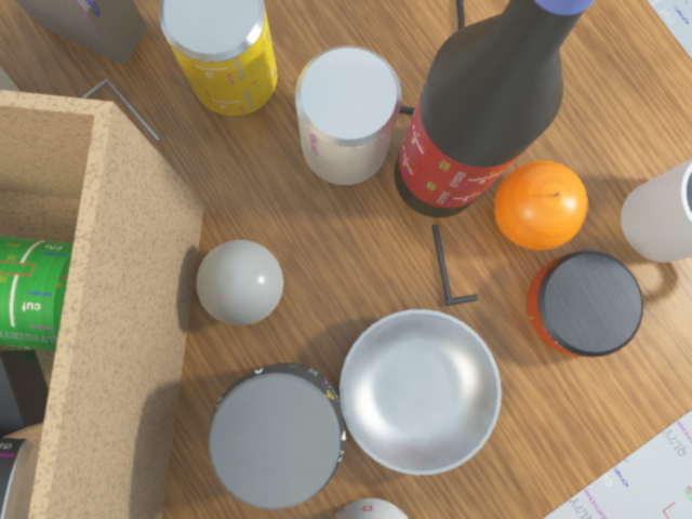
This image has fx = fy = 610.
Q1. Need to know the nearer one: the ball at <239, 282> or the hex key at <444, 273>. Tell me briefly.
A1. The ball.

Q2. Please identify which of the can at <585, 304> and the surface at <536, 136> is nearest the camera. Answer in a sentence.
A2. That's the surface at <536, 136>.

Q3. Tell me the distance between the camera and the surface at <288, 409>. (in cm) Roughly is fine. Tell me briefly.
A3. Depth: 38 cm.

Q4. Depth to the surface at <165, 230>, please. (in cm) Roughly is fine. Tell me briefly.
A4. Looks like 41 cm.

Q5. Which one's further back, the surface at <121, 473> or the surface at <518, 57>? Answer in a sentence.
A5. The surface at <121, 473> is further.

